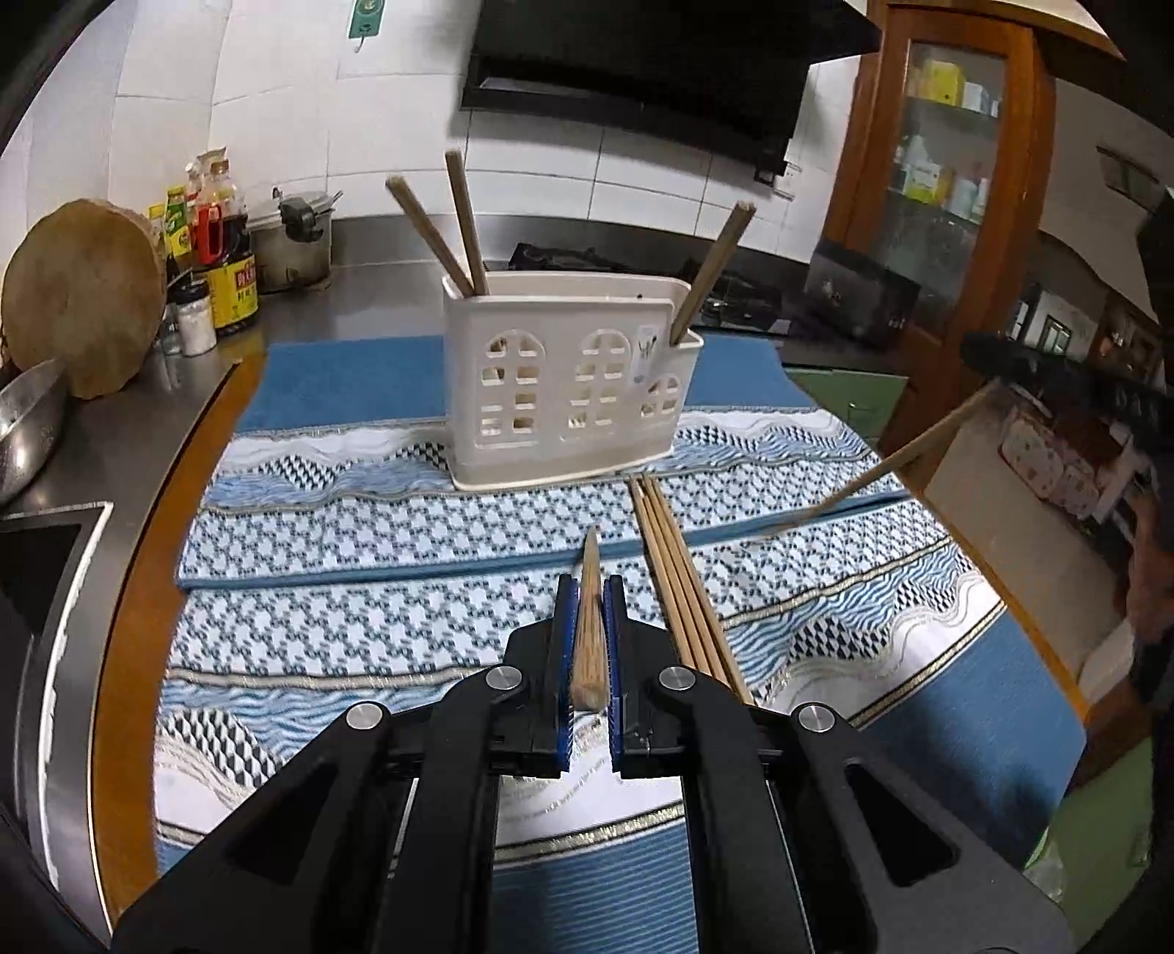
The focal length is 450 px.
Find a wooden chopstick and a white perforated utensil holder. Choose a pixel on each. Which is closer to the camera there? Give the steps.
Wooden chopstick: pixel (454, 160), depth ≈ 16.1 cm
White perforated utensil holder: pixel (564, 376), depth ≈ 29.3 cm
Depths: 16.1 < 29.3
Answer: wooden chopstick
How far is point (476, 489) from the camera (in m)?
0.322
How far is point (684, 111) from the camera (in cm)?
84.9
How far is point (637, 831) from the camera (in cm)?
16.2
